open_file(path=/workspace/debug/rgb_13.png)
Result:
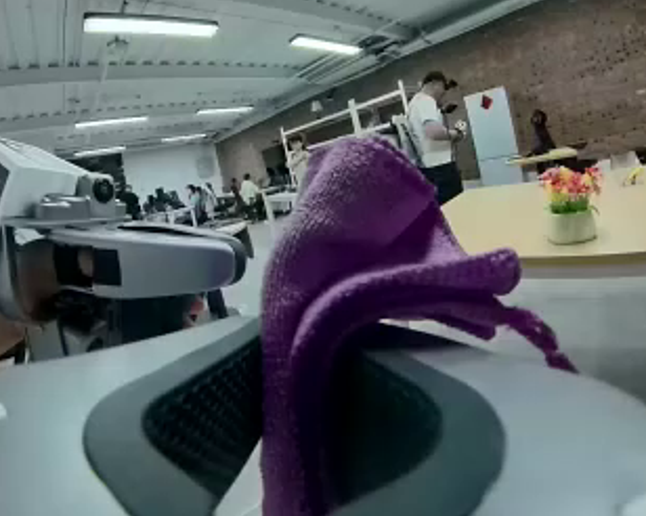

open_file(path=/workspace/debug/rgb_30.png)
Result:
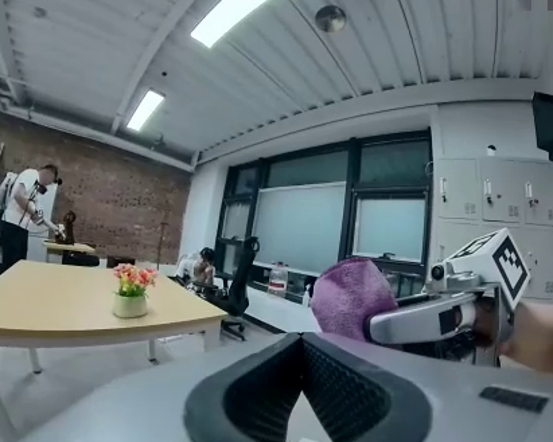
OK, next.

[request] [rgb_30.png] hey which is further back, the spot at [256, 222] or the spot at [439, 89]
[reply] The spot at [256, 222].
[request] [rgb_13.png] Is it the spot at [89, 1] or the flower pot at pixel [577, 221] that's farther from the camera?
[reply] The spot at [89, 1].
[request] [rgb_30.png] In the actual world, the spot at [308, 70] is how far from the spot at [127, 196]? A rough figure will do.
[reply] 4.1 m.
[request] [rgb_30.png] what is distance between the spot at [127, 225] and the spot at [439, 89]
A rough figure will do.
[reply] 5.5 m.
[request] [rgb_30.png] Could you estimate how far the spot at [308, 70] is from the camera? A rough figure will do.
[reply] 2.0 m.
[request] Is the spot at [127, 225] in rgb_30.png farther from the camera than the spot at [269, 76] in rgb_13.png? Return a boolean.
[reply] False
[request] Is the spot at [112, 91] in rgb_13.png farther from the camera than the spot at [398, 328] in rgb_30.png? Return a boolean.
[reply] True
